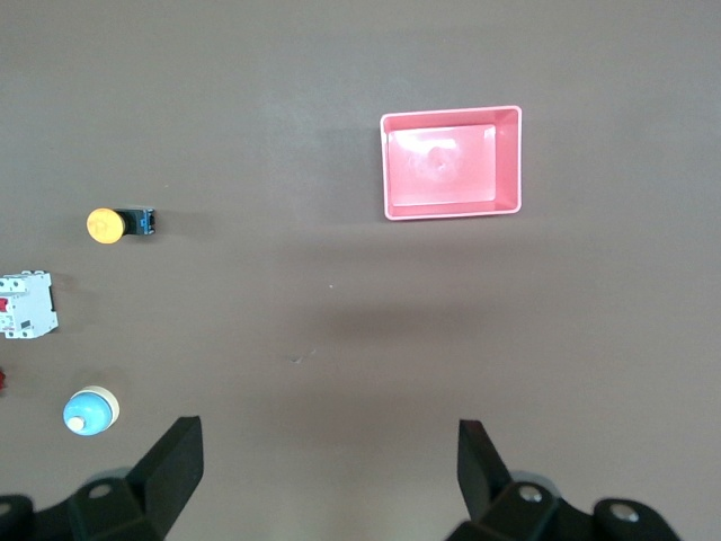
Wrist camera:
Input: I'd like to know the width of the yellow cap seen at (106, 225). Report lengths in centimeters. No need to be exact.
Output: 4 centimeters
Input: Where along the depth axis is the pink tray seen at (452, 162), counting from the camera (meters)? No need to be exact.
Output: 0.51 meters
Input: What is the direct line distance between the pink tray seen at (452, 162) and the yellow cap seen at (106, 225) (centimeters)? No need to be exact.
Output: 39 centimeters
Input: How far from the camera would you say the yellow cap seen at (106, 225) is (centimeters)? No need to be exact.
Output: 47 centimeters
